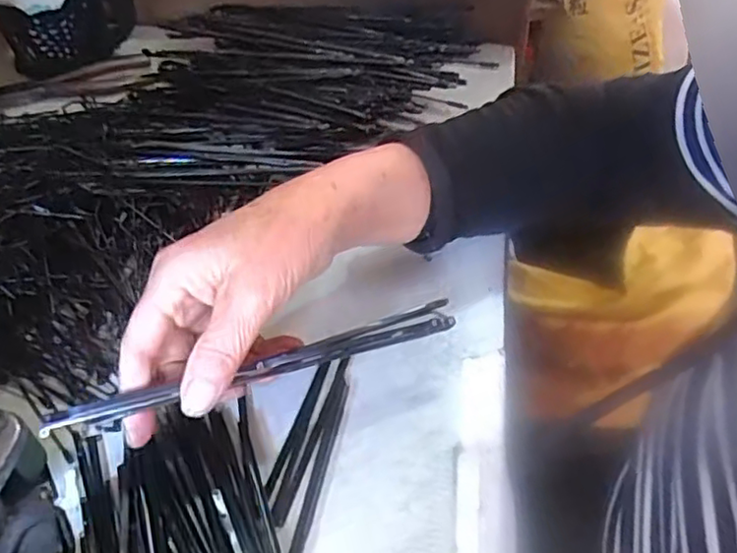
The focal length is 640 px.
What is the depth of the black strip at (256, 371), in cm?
29.4
